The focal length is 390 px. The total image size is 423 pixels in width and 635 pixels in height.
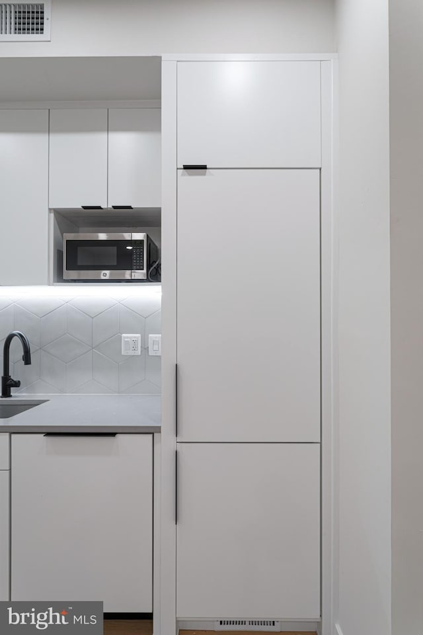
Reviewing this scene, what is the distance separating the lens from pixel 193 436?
61.7 inches

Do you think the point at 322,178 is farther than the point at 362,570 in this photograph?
Yes

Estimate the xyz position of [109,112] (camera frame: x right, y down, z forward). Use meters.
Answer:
(-0.51, -1.01, 1.92)

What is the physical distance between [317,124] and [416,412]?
3.79 ft

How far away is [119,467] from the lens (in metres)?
1.59

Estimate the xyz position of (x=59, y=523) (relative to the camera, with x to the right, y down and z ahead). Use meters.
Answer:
(-0.62, 0.84, 1.58)

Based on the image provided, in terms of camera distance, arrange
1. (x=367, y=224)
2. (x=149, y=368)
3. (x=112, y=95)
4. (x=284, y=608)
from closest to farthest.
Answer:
(x=367, y=224) < (x=284, y=608) < (x=112, y=95) < (x=149, y=368)

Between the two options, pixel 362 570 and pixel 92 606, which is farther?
pixel 92 606

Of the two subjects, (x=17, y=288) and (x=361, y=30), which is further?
(x=17, y=288)

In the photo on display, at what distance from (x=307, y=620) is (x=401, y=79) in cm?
192

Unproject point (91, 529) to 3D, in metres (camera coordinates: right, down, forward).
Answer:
(-0.49, 0.86, 1.58)

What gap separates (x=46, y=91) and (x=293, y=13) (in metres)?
1.17

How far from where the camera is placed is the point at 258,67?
5.10 feet

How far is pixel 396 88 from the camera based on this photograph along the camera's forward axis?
3.47 ft

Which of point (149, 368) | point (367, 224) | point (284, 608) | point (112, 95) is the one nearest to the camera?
point (367, 224)

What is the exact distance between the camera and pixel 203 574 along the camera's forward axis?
5.08ft

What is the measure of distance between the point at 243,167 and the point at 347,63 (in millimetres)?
522

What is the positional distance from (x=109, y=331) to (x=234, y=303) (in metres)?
0.97

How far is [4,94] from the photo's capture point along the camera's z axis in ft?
6.23

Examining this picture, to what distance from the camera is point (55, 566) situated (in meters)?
1.58

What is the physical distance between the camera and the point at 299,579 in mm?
1545

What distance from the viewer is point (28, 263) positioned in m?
1.94

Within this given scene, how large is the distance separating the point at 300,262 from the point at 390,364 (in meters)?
0.62
